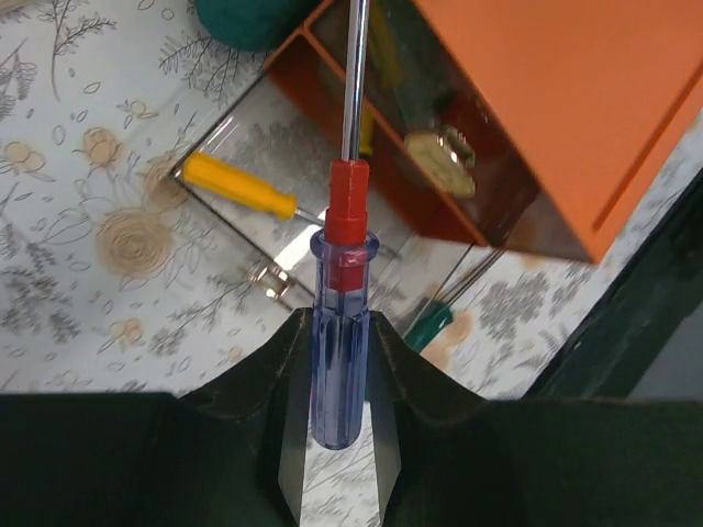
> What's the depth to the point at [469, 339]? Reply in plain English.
Roughly 370 mm.
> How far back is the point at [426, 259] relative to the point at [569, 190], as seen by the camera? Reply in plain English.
Close to 154 mm.
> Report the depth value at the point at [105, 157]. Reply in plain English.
Somewhere near 236 mm.
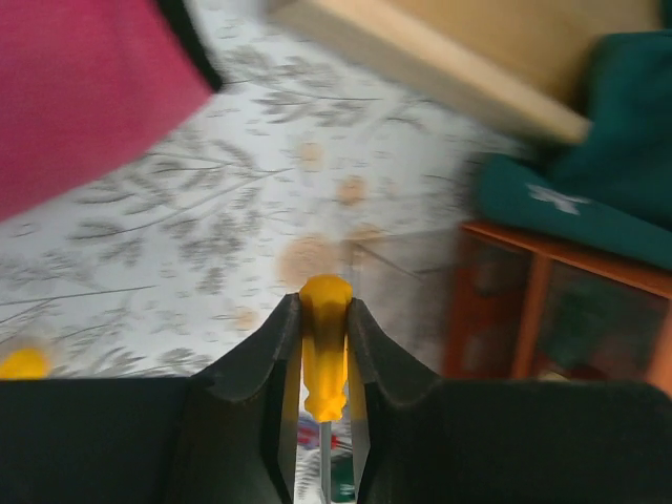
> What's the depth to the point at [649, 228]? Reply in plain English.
Roughly 208 mm.
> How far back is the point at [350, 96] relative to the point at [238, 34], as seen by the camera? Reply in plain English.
Close to 36 mm.
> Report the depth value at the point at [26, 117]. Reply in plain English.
Somewhere near 174 mm.
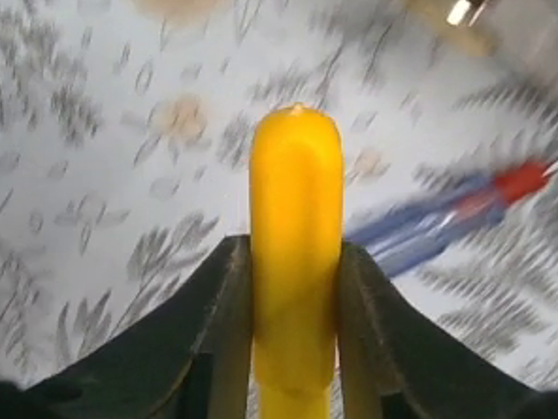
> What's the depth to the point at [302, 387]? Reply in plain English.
Roughly 142 mm.
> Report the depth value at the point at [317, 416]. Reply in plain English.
Somewhere near 145 mm.
